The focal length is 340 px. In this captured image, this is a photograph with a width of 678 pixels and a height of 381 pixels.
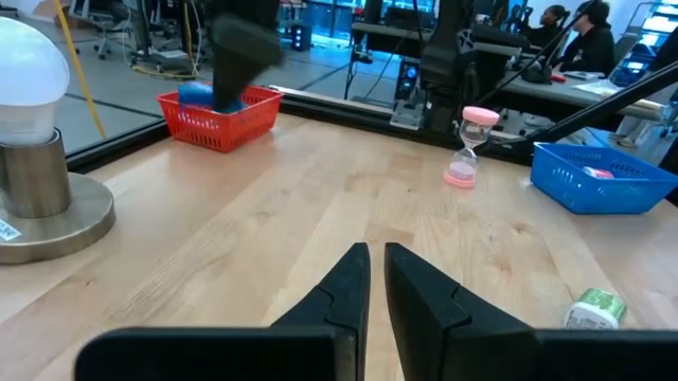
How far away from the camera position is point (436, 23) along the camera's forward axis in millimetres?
516

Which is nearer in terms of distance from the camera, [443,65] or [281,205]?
[281,205]

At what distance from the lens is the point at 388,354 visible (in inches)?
8.76

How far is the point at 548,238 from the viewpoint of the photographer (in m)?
0.37

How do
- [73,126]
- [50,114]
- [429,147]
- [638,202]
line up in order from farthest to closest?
[73,126]
[429,147]
[638,202]
[50,114]

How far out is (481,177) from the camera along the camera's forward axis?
49.3cm

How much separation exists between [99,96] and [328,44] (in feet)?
9.64

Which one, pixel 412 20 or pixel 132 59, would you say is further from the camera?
pixel 132 59

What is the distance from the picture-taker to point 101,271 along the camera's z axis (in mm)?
249

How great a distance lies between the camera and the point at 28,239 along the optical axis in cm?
24.0

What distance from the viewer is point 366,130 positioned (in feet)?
1.97

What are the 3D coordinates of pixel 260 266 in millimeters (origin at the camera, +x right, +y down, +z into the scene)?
(-66, 58, 277)

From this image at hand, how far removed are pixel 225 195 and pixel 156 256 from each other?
107 mm

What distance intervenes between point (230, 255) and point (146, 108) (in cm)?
312.2

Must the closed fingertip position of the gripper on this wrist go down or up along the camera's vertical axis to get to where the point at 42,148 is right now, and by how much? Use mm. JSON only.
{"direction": "up", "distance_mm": 51}

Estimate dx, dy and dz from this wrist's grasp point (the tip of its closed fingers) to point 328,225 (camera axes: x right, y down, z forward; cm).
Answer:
(-2.3, 1.2, 23.0)

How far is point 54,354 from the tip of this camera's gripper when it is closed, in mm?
205

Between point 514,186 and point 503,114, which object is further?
point 503,114

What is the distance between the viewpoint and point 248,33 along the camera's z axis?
263mm

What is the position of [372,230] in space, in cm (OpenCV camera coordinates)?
(3.0, 3.6, 34.2)

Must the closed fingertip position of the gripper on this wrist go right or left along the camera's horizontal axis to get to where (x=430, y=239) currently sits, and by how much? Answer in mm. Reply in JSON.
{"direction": "right", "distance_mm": 79}

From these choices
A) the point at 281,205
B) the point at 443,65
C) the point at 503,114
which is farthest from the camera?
the point at 503,114

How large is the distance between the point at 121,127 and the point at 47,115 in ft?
8.78

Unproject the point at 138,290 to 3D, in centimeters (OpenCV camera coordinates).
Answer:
(-14.3, 6.8, 23.9)

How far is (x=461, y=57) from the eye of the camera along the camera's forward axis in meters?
0.52

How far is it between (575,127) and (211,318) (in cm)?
57.2

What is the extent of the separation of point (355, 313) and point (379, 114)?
600 millimetres
